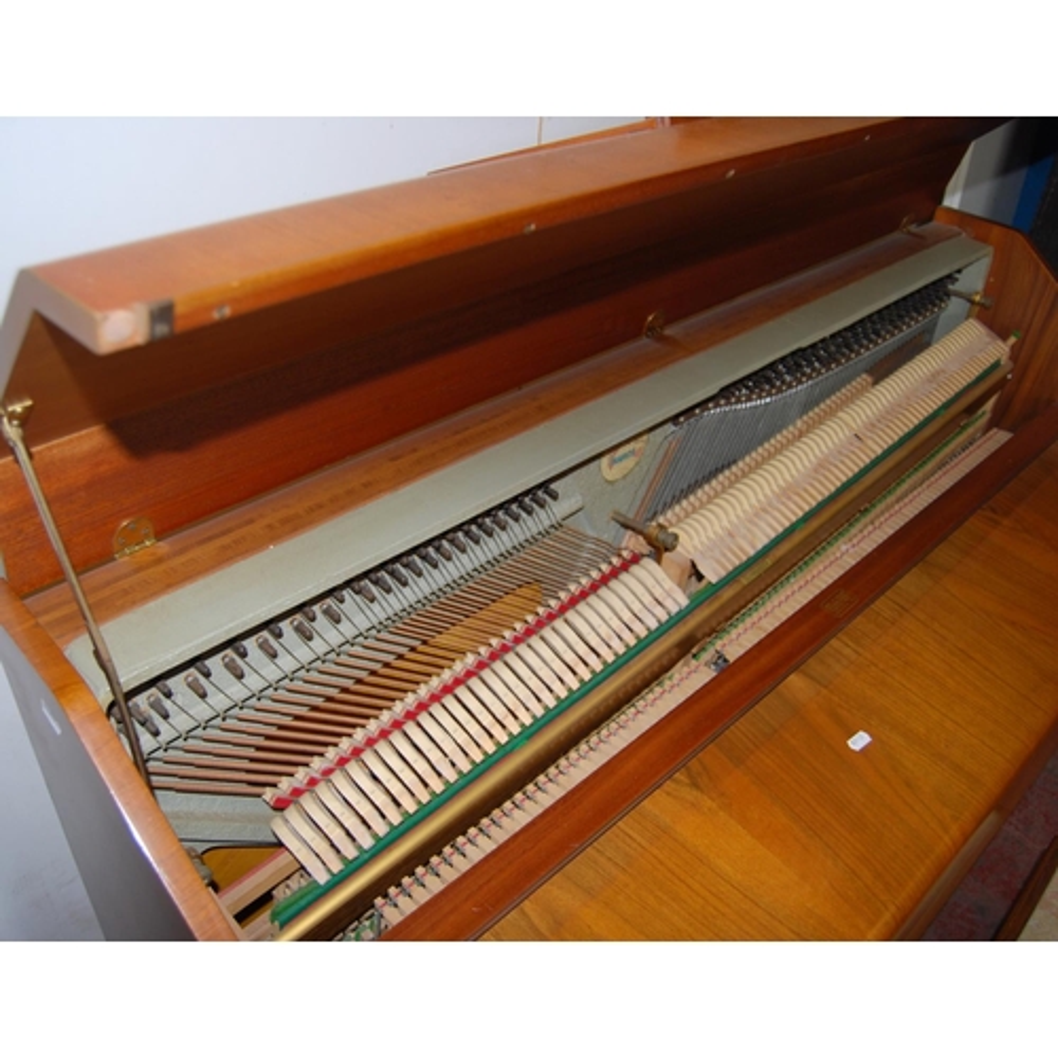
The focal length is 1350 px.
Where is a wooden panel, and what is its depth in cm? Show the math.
Pixel: (428, 447)
Endpoints: (34, 612), (949, 231)
Apparent size = sqrt((949 - 34)**2 + (612 - 231)**2) = 991 px
Real size ~ 111.7 cm
Depth = focal length * real size / apparent size = 1350 * 111.7 / 991 = 152.2 cm
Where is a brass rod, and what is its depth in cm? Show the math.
Pixel: (618, 688)
Endpoints: (276, 936), (999, 384)
Apparent size = sqrt((999 - 276)**2 + (936 - 384)**2) = 910 px
Real size ~ 100.3 cm
Depth = focal length * real size / apparent size = 1350 * 100.3 / 910 = 148.8 cm
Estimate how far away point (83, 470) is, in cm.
129.7
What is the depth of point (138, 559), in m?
1.391
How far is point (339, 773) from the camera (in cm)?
141.4
